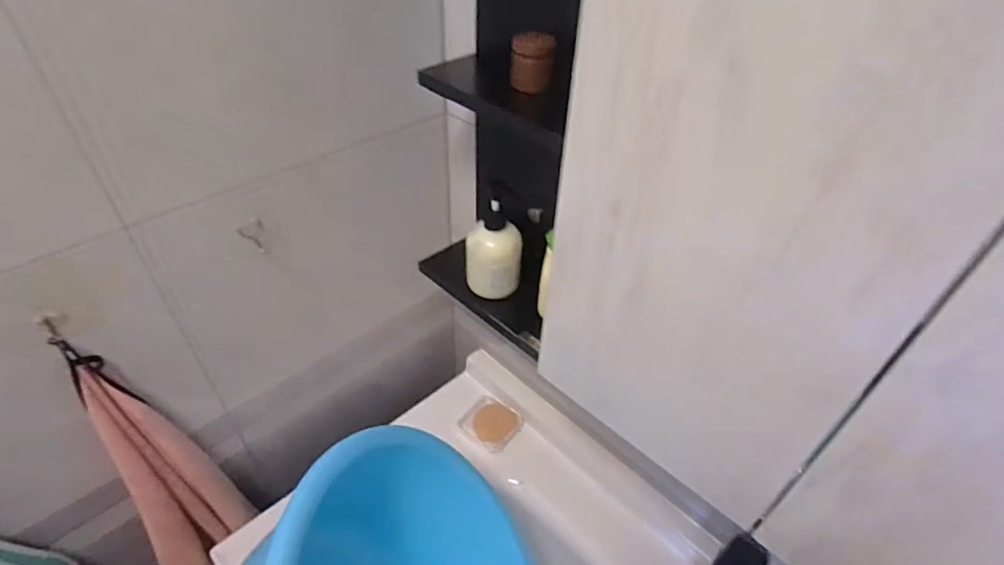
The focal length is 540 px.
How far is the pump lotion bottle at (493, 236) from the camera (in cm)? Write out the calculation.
Edge pixels: (497, 184), (497, 301)
Physical span ~ 13.9 cm
Span in pixels = 301 - 184 = 117 px
Distance from the camera = focal length * physical span / span in pixels = 540 * 13.9 / 117 = 64.2 cm
